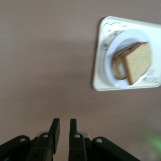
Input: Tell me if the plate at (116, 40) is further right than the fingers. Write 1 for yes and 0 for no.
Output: 1
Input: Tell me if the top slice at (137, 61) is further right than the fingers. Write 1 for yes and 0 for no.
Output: 1
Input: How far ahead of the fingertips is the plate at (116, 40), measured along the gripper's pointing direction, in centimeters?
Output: 33.4 centimeters
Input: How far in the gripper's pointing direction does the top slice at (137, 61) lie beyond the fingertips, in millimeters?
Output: 321 millimeters
